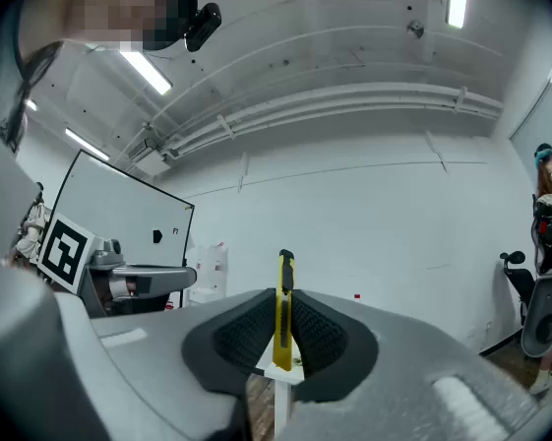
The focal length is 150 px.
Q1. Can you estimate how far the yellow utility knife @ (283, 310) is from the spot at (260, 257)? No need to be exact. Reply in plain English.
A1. Straight-line distance, the spot at (260, 257) to the yellow utility knife @ (283, 310): 1.4 metres.

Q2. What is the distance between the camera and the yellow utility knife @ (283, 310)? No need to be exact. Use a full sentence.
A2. The yellow utility knife @ (283, 310) has a depth from the camera of 0.1 metres.

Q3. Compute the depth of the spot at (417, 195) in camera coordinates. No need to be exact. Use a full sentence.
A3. The camera's distance to the spot at (417, 195) comes out to 1.0 metres.

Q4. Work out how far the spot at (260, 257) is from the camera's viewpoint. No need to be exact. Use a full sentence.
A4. The distance between the lens and the spot at (260, 257) is 1.4 metres.

